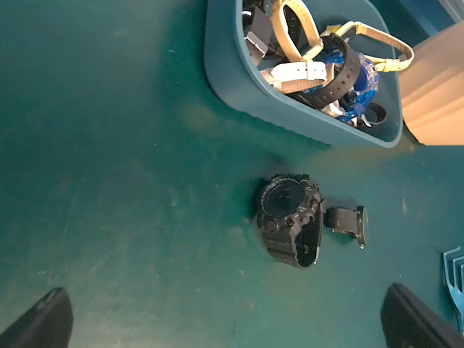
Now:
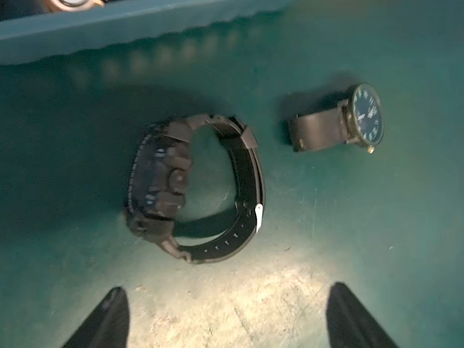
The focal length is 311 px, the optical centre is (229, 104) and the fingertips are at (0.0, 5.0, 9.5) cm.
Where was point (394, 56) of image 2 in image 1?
[372, 201]
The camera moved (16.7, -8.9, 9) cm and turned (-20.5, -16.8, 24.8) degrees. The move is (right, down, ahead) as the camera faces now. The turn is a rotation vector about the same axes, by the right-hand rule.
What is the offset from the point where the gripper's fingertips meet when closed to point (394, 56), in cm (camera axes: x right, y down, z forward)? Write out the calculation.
Same point in image 1: (372, 201)
Lens distortion: small
Without the rotation = (372, 201) rotated by (20.5, 16.8, -24.8) degrees = (509, -7)
Disparity in x = 509 - 394 = 115 px
Pixels from centre = 509 - 229 = 280 px
Depth = (focal length · move right - pixels from centre · move ahead) / disparity = (311 · 16.7 - 280 · 9) / 115 = (5193.7 - 2520) / 115 = 2673.7 / 115 = 23.2 cm
Right of the camera ≈ 12.4 cm
Down from the camera ≈ -3.4 cm
Offset = (right, down, depth) - fingertips = (12.4, -3.4, 23.2) - (0.0, 5.0, 9.5) = (12.4, -8.4, 13.7) cm
Between the fingers? no
